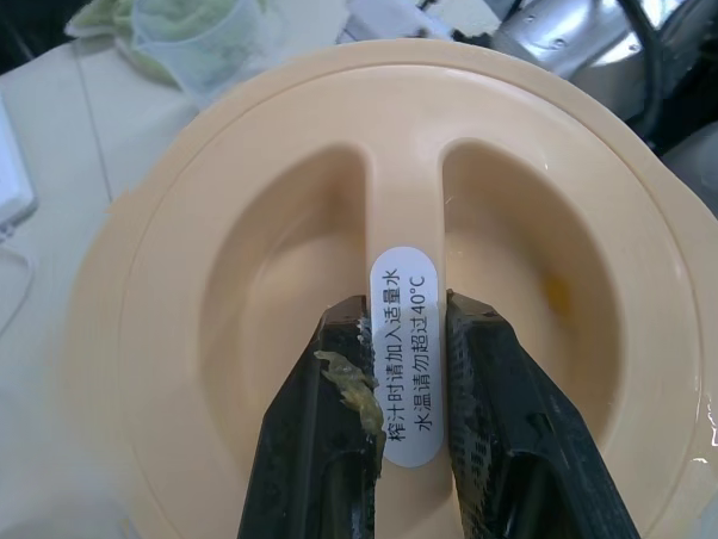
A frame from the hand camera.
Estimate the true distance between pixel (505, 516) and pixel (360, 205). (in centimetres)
7.0 centimetres or so.
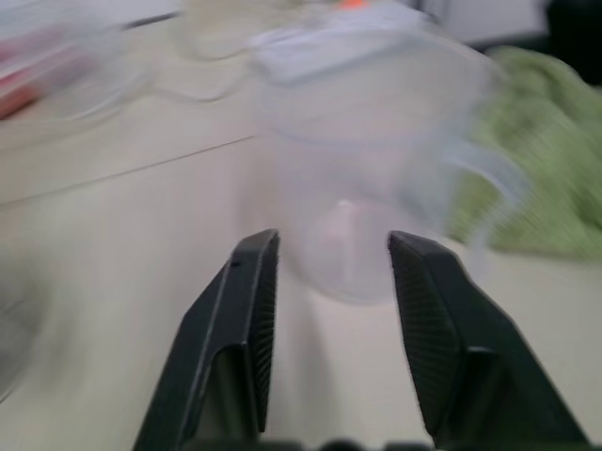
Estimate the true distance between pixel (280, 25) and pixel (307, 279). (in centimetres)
36.8 centimetres or so.
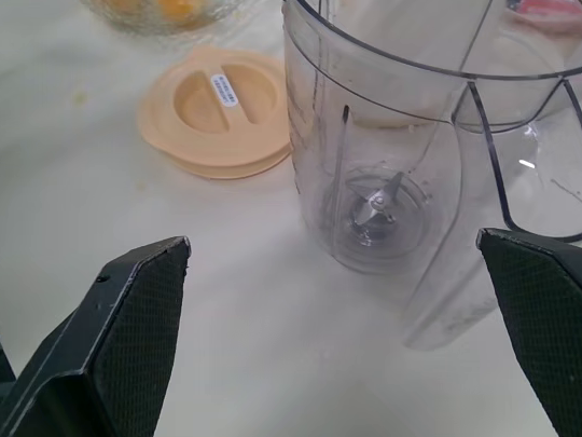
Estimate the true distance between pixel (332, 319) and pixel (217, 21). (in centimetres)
32.9 centimetres or so.
